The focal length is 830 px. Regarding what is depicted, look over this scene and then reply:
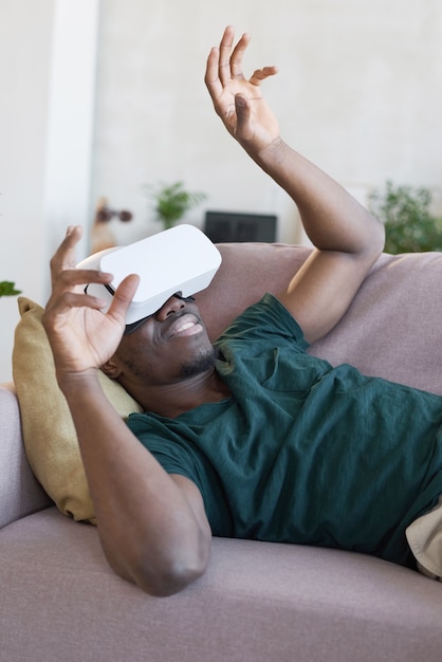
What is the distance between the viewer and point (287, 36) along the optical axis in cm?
552

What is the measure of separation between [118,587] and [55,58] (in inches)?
153

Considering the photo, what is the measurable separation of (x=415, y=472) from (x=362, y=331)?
0.47 meters

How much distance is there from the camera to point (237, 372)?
163 cm

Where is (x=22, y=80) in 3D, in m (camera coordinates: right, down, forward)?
(-1.07, -1.35, 4.50)

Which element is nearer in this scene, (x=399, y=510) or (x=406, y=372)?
(x=399, y=510)

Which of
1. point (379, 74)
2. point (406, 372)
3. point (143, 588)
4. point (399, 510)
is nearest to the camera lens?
point (143, 588)

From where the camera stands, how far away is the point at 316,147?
218 inches

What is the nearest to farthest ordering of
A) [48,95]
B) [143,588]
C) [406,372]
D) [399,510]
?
[143,588], [399,510], [406,372], [48,95]

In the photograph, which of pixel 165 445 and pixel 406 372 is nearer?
pixel 165 445

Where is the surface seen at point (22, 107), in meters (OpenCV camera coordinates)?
(-1.07, -1.21, 4.50)

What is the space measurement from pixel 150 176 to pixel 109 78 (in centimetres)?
70

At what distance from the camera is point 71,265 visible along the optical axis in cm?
128

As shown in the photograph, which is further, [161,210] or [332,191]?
[161,210]

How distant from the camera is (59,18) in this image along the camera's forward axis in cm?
456

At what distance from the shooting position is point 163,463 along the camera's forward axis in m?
1.37

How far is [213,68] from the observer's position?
1779 millimetres

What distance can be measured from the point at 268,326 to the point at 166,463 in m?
0.51

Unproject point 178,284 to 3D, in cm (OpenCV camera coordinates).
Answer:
(-8, -9, 161)

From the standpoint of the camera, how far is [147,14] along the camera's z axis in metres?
5.57

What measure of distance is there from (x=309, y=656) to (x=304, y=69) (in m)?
4.88

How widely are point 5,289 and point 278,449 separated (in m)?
0.86

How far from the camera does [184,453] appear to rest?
1459 mm
